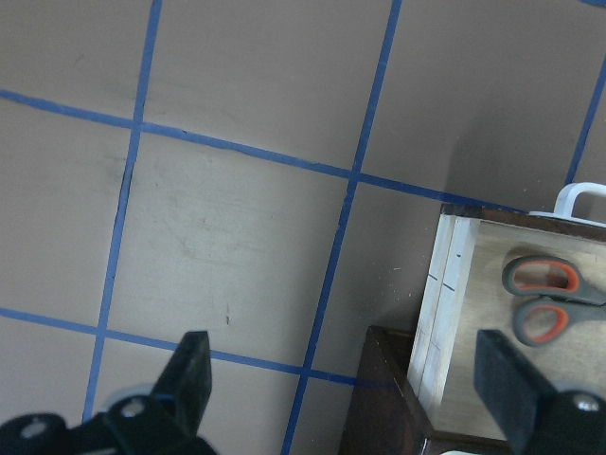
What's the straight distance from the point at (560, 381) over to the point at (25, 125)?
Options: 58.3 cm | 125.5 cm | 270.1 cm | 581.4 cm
58.3 cm
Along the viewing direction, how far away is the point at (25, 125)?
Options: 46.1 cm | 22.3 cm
46.1 cm
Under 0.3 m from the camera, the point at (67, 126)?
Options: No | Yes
No
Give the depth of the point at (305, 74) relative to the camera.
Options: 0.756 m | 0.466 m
0.466 m
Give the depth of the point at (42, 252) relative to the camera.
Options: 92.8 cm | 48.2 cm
48.2 cm
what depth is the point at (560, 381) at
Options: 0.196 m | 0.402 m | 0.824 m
0.402 m
